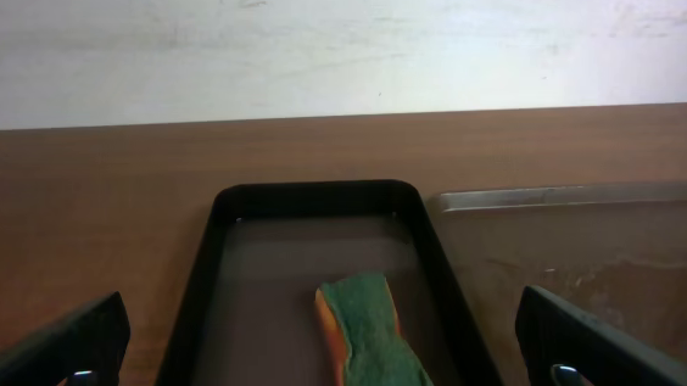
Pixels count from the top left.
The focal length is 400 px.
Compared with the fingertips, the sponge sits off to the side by 3.0 cm right.
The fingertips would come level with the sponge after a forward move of 9.1 cm.
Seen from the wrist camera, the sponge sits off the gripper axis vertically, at 13.1 cm down.
